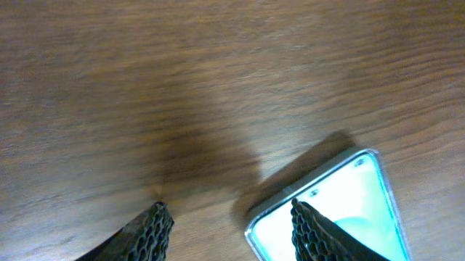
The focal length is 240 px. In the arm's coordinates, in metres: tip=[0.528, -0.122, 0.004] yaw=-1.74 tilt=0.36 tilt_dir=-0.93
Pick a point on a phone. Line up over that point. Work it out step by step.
Phone: pixel (344, 188)
Where the gripper would land: (225, 202)
Gap right in the picture ≈ 0.054 m
Gap up in the picture ≈ 0.005 m
Picture right, in the arm's axes = (cos(yaw), sin(yaw)) = (cos(-1.74), sin(-1.74)) = (-0.168, -0.986)
Picture up, in the arm's axes = (-sin(yaw), cos(yaw)) = (0.986, -0.168)
Move = gap right * picture right + gap up * picture up = 0.054 * (-0.168, -0.986) + 0.005 * (0.986, -0.168) = (-0.004, -0.054) m
Target = tip + move = (0.528, -0.122) + (-0.004, -0.054) = (0.524, -0.176) m
Distance to move = sqrt((-0.004)^2 + (-0.054)^2) = 0.054 m
Lined up before the move (within 0.02 m)? 0.054 >= 0.02, so no
